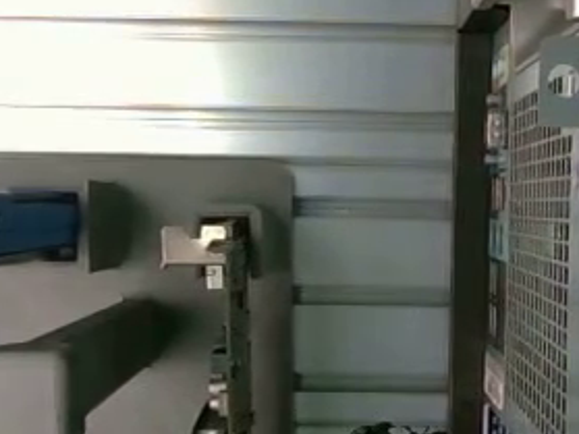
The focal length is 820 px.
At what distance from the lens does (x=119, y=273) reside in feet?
1.229

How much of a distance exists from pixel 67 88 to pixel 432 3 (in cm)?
16.9

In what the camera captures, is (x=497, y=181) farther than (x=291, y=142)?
No

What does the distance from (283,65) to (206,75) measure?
35 millimetres

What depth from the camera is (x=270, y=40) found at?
14.58 inches

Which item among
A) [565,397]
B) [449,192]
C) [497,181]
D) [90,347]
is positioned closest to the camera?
[565,397]

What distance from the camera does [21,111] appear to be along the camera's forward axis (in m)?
0.380

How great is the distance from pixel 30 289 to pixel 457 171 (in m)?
0.198

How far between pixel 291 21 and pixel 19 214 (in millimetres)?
155

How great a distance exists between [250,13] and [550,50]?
0.186 metres

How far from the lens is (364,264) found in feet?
1.213

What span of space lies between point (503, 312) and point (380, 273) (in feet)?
0.223

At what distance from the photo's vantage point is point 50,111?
1.244 feet

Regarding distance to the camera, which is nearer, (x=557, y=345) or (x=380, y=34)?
(x=557, y=345)

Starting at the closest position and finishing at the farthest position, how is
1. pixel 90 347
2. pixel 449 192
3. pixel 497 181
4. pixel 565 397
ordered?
pixel 565 397, pixel 90 347, pixel 497 181, pixel 449 192

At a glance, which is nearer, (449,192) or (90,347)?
(90,347)

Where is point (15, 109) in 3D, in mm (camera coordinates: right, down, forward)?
(-124, -49, 380)

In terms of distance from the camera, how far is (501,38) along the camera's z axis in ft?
1.093

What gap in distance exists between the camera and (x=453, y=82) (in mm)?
363

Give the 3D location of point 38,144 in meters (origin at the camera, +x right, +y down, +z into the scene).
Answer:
(-0.113, -0.033, 0.380)

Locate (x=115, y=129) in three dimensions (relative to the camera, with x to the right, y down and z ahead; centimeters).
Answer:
(-7.8, -3.9, 37.7)

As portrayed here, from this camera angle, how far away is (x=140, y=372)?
0.375 meters

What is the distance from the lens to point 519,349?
0.287m
